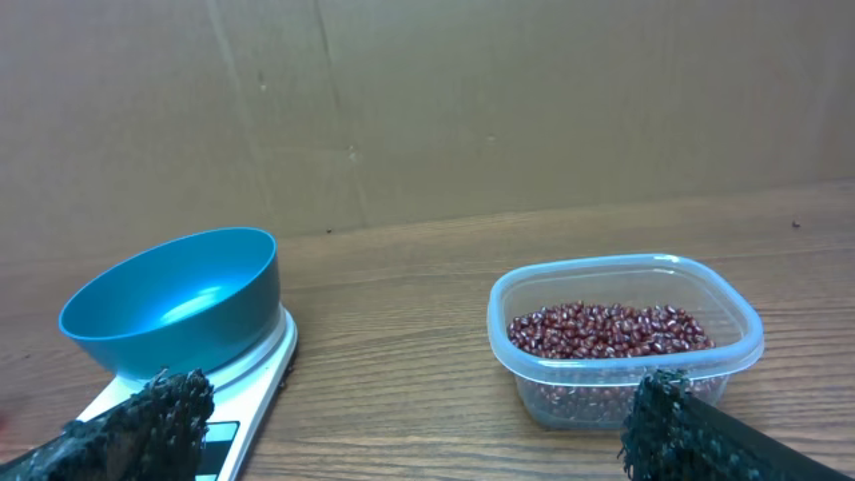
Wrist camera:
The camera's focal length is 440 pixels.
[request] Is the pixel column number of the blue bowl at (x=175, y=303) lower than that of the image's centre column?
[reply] Yes
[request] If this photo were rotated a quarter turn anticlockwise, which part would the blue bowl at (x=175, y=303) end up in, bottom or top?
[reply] Bottom
